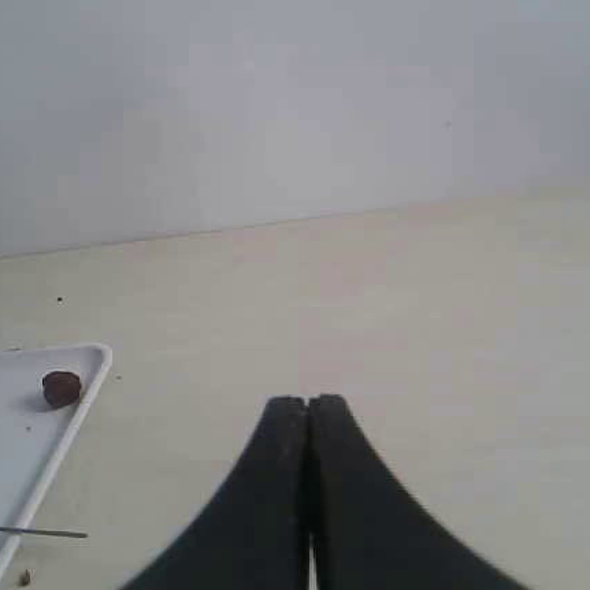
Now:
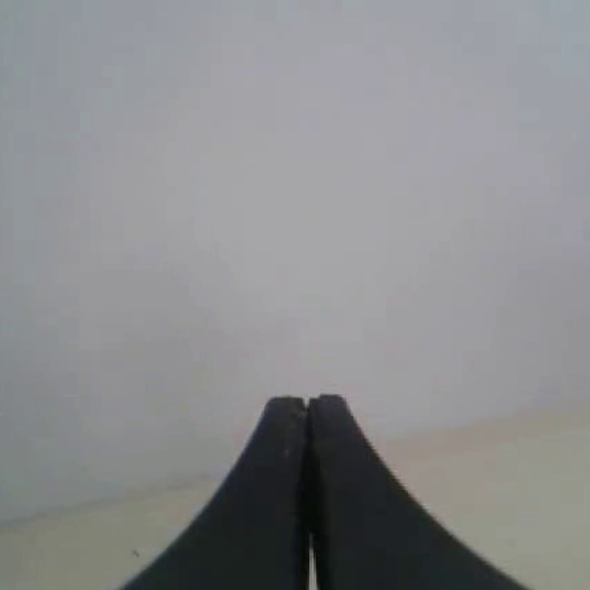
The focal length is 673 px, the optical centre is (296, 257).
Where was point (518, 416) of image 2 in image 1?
[456, 195]
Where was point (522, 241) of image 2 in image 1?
[494, 5]
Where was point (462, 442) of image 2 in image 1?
[398, 217]
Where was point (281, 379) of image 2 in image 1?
[220, 140]
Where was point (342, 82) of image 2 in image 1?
out of view
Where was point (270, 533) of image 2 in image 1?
on the gripper
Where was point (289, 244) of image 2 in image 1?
out of view
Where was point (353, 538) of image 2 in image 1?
on the gripper
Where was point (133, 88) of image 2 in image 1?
out of view
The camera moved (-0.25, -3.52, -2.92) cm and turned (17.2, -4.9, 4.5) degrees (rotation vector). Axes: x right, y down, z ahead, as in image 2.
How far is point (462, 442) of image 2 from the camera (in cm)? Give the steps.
Same point in image 1: (398, 217)
Lens distortion: small
Corrected for the turn = (398, 217) rotated by (-17.2, 4.9, -4.5) degrees = (466, 413)
Parallax in y = 413 - 442 = -29 px
Pixels from centre = 413 - 257 = 156 px
Depth = (focal length * move down - pixels from centre * move ahead) / parallax = (673 * (-3.52) - 156 * (-2.92)) / (-29) = (-2368.96 - (-455.52)) / (-29) = -1913.44 / (-29) = 66.0 cm
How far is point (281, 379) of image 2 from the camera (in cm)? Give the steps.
Same point in image 1: (220, 140)
Lens distortion: small
Corrected for the turn = (220, 140) rotated by (-17.2, 4.9, -4.5) degrees = (278, 348)
Parallax in y = 348 - 379 = -31 px
Pixels from centre = 348 - 257 = 91 px
Depth = (focal length * move down - pixels from centre * move ahead) / parallax = (673 * (-3.52) - 91 * (-2.92)) / (-31) = (-2368.96 - (-265.72)) / (-31) = -2103.24 / (-31) = 67.8 cm
